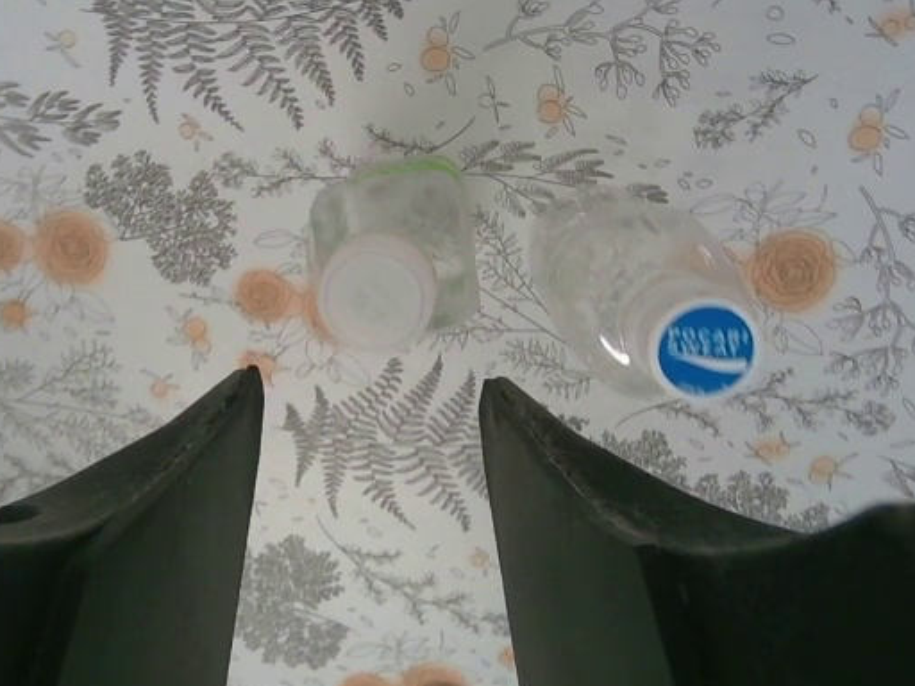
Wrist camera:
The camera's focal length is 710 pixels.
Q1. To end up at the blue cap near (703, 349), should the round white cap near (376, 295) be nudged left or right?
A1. right

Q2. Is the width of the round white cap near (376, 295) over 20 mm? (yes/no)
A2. yes

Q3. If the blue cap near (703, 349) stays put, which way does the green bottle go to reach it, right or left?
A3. right

